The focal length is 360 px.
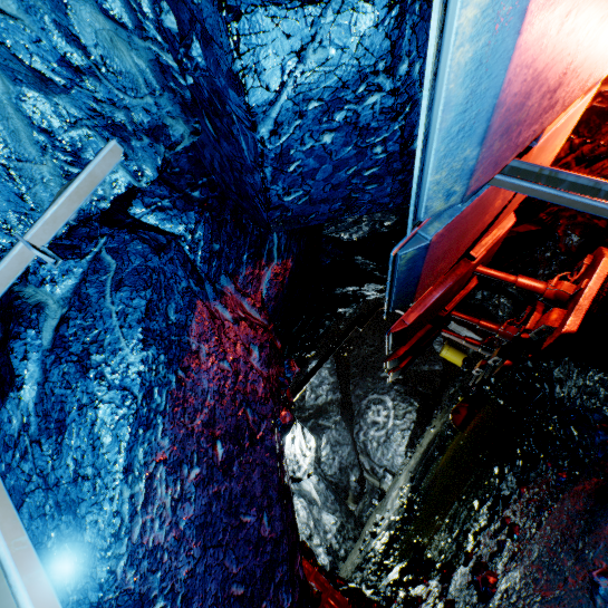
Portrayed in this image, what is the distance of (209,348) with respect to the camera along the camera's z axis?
2408mm

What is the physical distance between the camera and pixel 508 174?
2.75 m

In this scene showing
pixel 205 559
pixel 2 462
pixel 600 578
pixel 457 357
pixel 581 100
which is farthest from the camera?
pixel 457 357

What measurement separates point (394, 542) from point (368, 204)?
1045 centimetres

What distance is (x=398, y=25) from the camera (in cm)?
132

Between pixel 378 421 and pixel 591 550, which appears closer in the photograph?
pixel 591 550

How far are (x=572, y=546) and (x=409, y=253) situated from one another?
8.77 ft

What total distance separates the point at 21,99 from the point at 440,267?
4.23 m

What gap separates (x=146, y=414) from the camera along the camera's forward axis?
1.88 metres

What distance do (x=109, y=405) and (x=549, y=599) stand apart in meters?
3.52

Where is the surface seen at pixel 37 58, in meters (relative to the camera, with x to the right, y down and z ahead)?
(-1.25, -1.15, 1.55)

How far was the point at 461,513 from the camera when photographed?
6458 millimetres

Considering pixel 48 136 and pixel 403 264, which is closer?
pixel 48 136

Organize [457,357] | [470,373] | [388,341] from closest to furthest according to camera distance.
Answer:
[388,341], [470,373], [457,357]

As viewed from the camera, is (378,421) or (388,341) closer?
(388,341)

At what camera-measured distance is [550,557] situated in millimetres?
3221

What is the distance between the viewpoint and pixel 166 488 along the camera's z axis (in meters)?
1.92

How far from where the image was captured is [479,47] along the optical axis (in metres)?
1.41

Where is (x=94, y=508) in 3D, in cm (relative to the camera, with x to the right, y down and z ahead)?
(-97, 94, 165)

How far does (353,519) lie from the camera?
48.7 ft

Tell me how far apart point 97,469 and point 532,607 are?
11.5ft

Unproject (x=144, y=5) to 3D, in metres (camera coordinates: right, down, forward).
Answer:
(-0.71, -1.33, 1.48)

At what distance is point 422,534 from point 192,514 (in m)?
7.70
